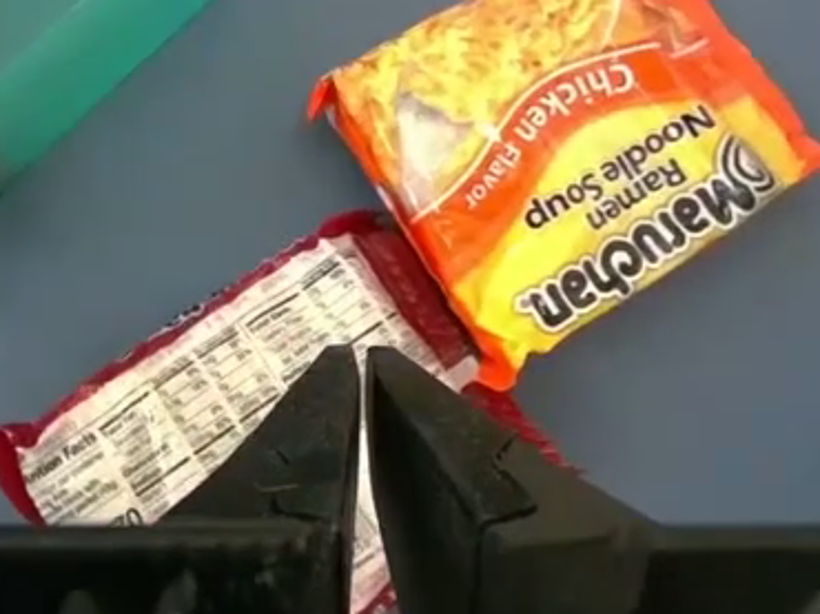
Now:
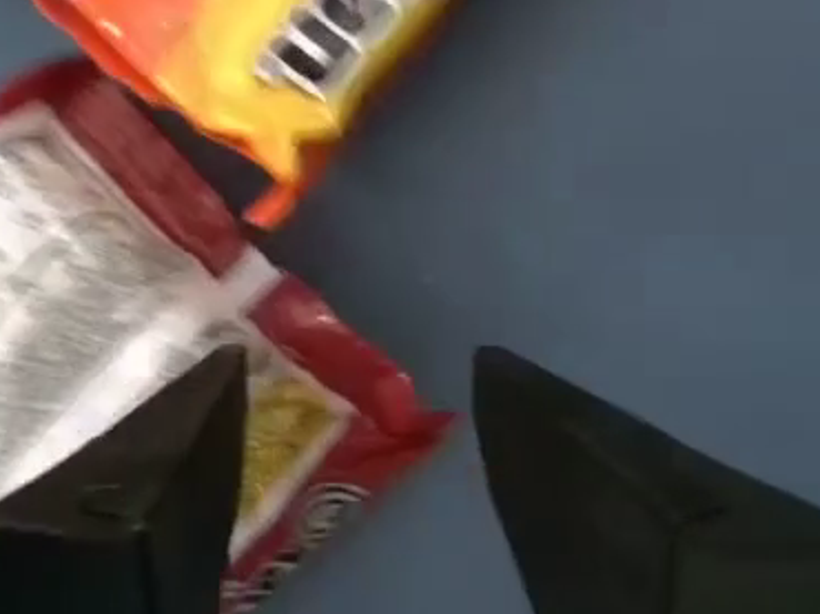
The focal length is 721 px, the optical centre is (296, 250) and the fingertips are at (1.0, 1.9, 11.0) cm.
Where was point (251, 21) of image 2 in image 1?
[521, 276]
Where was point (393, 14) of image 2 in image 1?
[595, 301]
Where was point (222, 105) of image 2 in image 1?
[491, 315]
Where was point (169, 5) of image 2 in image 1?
[478, 249]
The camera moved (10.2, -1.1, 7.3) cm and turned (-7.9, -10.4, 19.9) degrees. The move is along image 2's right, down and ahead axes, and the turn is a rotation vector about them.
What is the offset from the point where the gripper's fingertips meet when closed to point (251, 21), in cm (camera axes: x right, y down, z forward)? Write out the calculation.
Match in image 1: (521, 276)
Lens distortion: small
Without the rotation = (521, 276) rotated by (7.9, 10.4, -19.9) degrees = (653, 67)
Shift in x = 653 - 251 = 402 px
Pixels from centre = 653 - 296 = 357 px
Depth = (focal length * move right - pixels from centre * move ahead) / shift = (721 * 10.2 - 357 * 7.3) / 402 = (7354.2 - 2606.1) / 402 = 4748.1 / 402 = 11.8 cm
Right of the camera = (x - centre x) * depth / focal length = (251 - 296) * 11.8 / 721 = -0.7 cm
Down from the camera = (y - centre y) * depth / focal length = (21 - 250) * 11.8 / 721 = -3.7 cm
From the fingertips = (right, down, depth) - fingertips = (-0.7, -3.7, 11.8) - (1.0, 1.9, 11.0) = (-1.7, -5.6, 0.8) cm
Is that point where the fingertips would close? no
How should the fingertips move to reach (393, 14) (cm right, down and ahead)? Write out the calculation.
Match in image 1: (595, 301)
Lens distortion: small
Without the rotation = (595, 301) rotated by (7.9, 10.4, -19.9) degrees = (746, 62)
Shift in x = 746 - 393 = 353 px
Pixels from centre = 746 - 296 = 450 px
Depth = (focal length * move right - pixels from centre * move ahead) / shift = (721 * 10.2 - 450 * 7.3) / 353 = (7354.2 - 3285) / 353 = 4069.2 / 353 = 11.5 cm
Right of the camera = (x - centre x) * depth / focal length = (393 - 296) * 11.5 / 721 = 1.5 cm
Down from the camera = (y - centre y) * depth / focal length = (14 - 250) * 11.5 / 721 = -3.8 cm
From the fingertips = (right, down, depth) - fingertips = (1.5, -3.8, 11.5) - (1.0, 1.9, 11.0) = (0.5, -5.7, 0.5) cm
Is that point where the fingertips would close? no
